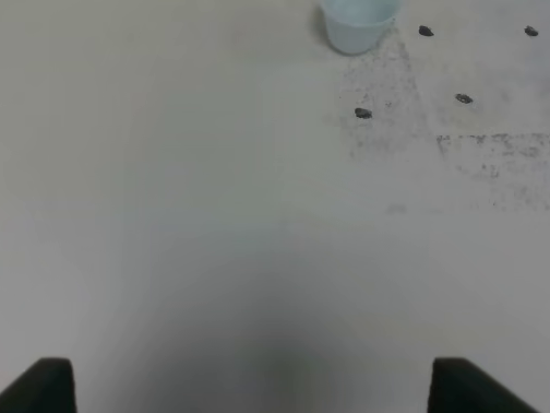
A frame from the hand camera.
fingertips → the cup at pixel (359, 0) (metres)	0.400
